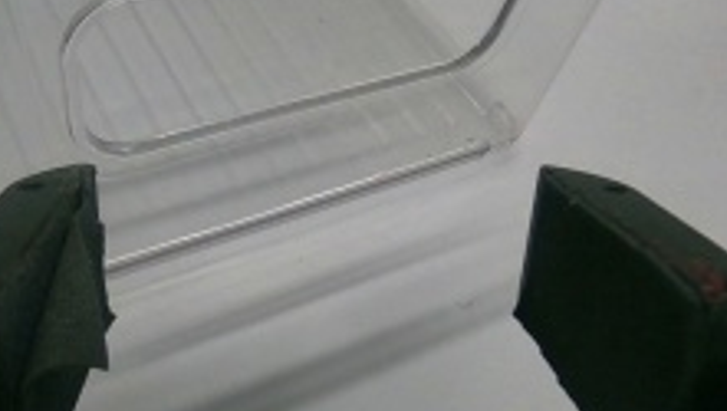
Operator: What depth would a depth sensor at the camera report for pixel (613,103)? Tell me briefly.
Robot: The camera is separated from pixel (613,103) by 0.223 meters.
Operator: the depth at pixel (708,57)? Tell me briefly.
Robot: Pixel (708,57) appears at a camera distance of 0.249 meters.
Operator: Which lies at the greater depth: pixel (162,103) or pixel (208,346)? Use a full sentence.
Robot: Of pixel (162,103) and pixel (208,346), the one farther from the camera is pixel (162,103).
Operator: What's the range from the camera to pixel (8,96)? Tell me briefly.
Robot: The image puts pixel (8,96) at a depth of 0.098 meters.
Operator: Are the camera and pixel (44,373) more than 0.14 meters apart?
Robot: No.
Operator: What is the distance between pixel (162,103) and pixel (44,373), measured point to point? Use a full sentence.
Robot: The direct distance between pixel (162,103) and pixel (44,373) works out to 0.111 meters.
